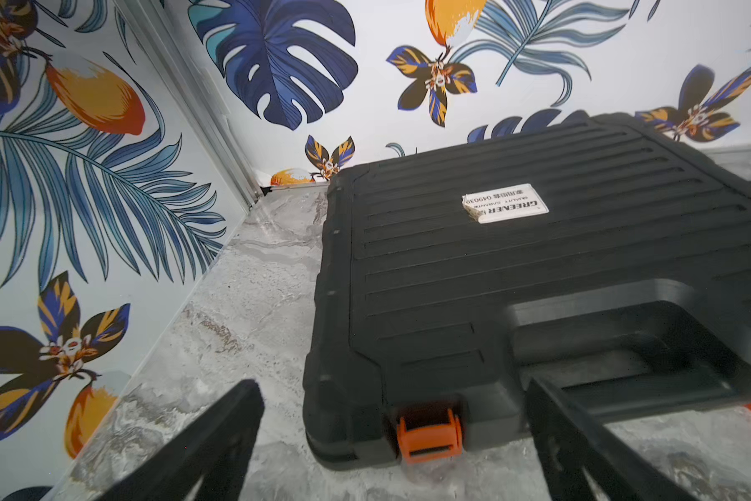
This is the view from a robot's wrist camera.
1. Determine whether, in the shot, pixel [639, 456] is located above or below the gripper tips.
below
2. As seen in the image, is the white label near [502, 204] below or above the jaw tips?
above
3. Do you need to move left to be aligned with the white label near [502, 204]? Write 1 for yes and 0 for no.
0
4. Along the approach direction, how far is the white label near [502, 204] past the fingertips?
17.0 cm
